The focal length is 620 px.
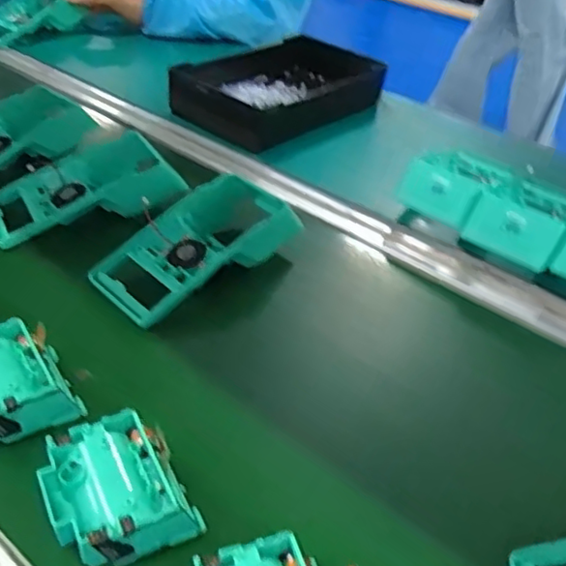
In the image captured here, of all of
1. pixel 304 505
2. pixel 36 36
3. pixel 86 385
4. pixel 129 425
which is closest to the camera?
pixel 129 425

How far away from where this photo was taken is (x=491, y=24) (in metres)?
2.266

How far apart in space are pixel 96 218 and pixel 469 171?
0.414 meters

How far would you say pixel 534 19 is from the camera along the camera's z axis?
2130mm

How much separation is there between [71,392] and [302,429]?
0.643ft

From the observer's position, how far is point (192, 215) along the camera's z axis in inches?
22.54

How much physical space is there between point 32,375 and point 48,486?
79mm

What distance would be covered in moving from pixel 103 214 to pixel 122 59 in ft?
1.683

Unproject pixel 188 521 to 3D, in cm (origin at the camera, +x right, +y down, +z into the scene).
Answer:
(-5.3, 13.4, 34.6)

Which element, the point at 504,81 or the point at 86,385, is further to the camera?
the point at 504,81

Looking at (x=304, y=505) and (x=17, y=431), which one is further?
(x=304, y=505)

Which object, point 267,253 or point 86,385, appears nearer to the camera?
point 86,385

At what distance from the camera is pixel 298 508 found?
507 mm

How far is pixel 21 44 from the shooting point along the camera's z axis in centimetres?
96.6

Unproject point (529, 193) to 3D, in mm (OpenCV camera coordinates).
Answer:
(257, -94, 670)

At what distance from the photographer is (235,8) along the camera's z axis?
100.0cm

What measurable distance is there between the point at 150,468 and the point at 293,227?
0.281 m

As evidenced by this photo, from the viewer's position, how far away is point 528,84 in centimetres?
220.3

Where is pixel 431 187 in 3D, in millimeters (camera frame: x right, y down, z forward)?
(140, -90, 598)

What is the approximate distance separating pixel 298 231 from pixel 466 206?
0.156 meters

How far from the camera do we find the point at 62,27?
99.8 centimetres

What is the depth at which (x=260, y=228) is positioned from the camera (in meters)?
0.540

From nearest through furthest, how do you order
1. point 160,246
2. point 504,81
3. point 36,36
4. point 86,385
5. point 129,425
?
point 129,425
point 86,385
point 160,246
point 36,36
point 504,81
